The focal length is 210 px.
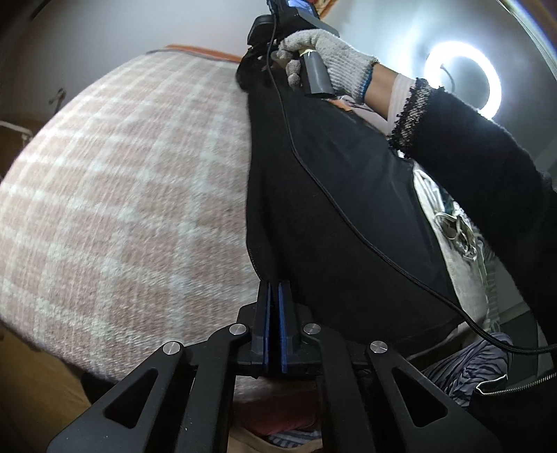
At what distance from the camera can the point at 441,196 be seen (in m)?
0.419

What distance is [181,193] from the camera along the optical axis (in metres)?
0.152

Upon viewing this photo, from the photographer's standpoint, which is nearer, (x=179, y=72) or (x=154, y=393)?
(x=154, y=393)

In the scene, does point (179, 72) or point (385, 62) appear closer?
point (179, 72)

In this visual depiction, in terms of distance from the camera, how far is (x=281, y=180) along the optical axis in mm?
204

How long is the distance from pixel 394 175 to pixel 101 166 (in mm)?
466

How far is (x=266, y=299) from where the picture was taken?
0.102 meters

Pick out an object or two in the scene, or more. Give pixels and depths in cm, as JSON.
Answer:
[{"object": "black garment", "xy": [331, 209], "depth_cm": 21.5}, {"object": "pink checked blanket", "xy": [122, 192], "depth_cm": 12.9}]

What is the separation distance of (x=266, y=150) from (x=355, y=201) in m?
0.122

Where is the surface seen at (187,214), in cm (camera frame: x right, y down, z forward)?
(-6.3, -1.2, 14.6)

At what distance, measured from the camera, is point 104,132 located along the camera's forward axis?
144 mm

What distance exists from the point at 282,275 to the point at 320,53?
0.807 ft

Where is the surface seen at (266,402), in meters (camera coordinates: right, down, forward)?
(-0.005, 0.109, 0.102)

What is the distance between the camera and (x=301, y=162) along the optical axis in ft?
0.766

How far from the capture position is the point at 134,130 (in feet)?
0.528

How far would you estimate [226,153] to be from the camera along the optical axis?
0.639 ft

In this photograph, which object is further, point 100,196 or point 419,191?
point 419,191

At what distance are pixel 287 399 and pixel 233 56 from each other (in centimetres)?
63.7
